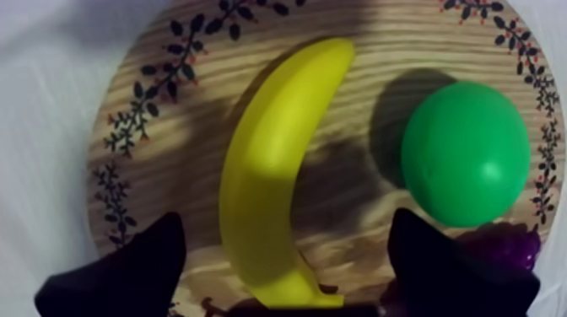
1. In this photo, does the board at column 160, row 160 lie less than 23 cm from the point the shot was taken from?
Yes
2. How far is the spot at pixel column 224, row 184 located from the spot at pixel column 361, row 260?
Estimated: 11 cm.
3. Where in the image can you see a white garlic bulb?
This image doesn't seem to have a white garlic bulb in it.
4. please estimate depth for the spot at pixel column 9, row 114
15 cm, roughly.
